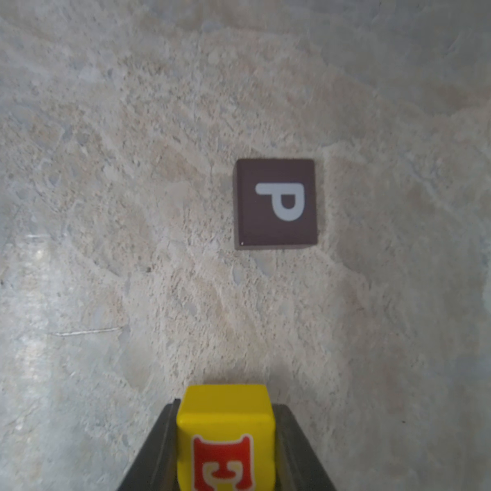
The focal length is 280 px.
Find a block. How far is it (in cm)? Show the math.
Location: (225, 421)
Opposite edges: (177, 438), (274, 437)
Size in pixels = sqrt((274 - 177)**2 + (438 - 437)**2) = 97 px
Real size ~ 2.7 cm
Distance = focal length * real size / size in pixels = 280 * 2.7 / 97 = 7.8 cm
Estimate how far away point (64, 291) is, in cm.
11.2
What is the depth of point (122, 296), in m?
0.11
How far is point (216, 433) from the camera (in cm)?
7.6
